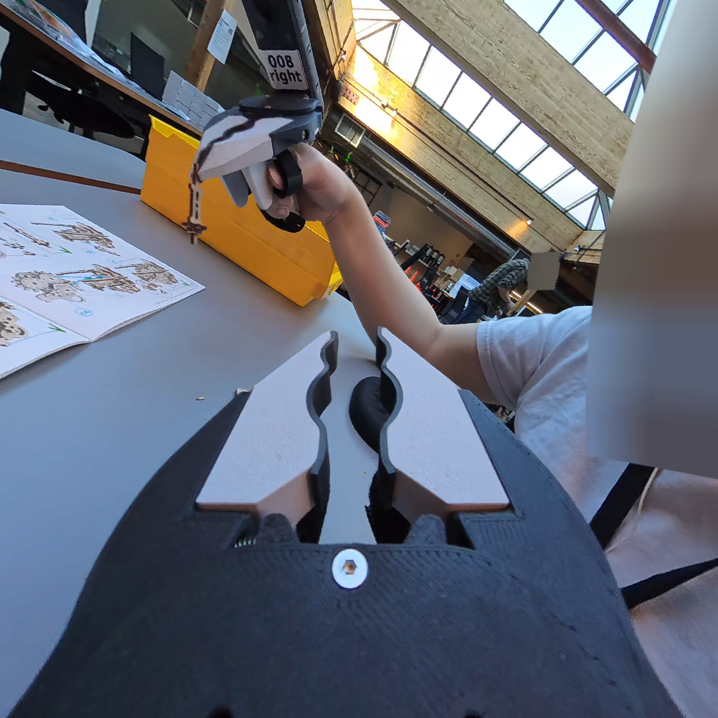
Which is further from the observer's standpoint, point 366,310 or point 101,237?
point 366,310

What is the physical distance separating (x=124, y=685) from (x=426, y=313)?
1.361 ft

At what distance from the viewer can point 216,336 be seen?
0.264 metres

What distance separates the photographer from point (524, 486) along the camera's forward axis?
0.067 metres

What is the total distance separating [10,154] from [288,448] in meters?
0.474

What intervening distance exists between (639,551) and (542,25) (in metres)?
5.656

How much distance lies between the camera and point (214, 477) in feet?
0.227

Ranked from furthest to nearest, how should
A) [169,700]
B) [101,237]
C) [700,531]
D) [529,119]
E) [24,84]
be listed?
[529,119] → [24,84] → [101,237] → [700,531] → [169,700]

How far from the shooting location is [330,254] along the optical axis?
40.4cm

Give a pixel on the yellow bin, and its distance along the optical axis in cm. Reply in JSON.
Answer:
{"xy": [252, 241], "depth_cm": 41.0}

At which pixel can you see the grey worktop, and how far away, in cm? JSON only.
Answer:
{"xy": [136, 407], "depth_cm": 16.6}

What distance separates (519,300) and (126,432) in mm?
5521

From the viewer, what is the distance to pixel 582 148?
3580 mm

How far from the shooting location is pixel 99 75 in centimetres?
147.3

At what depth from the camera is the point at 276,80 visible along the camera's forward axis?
0.287 m

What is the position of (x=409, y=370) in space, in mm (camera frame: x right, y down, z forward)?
(18, 4, 104)

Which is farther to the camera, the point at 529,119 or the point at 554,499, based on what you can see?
the point at 529,119

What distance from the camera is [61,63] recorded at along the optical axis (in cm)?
154.8

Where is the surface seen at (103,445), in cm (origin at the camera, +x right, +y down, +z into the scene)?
(-11.9, 4.0, 14.1)
